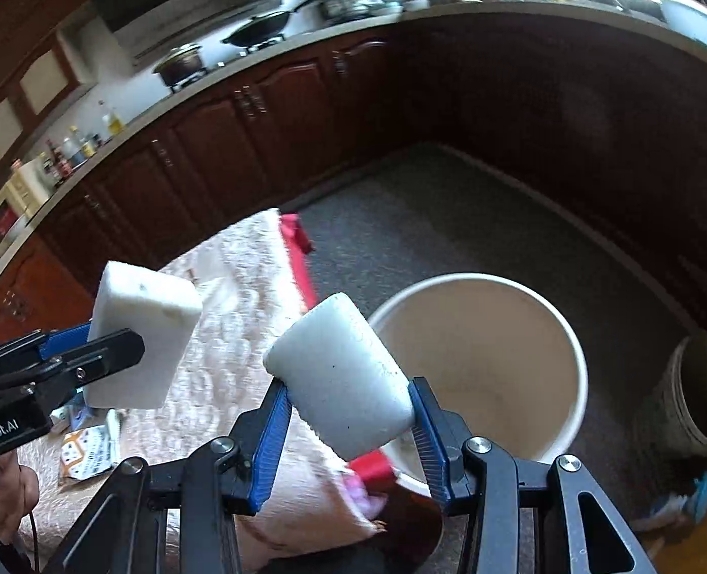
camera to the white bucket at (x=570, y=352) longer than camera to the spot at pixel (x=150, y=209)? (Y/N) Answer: N.
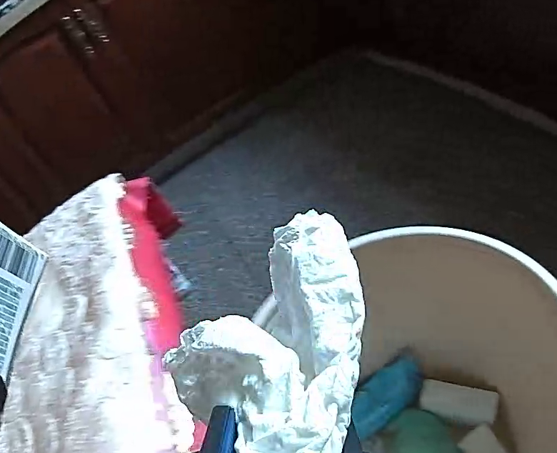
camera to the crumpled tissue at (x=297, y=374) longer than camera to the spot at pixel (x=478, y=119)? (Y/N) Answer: N.
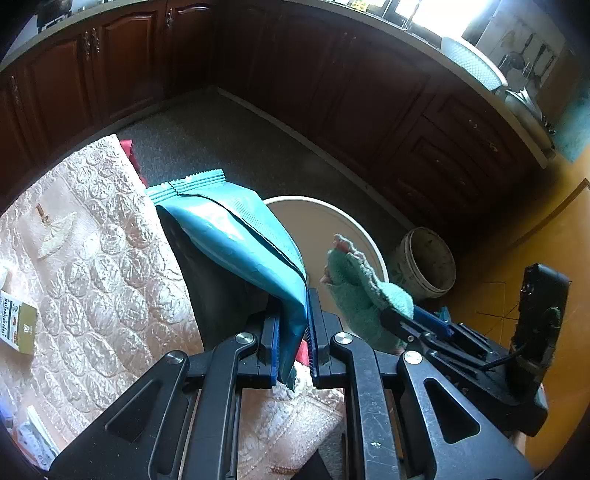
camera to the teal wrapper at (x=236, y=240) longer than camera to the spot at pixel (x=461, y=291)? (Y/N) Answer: N.
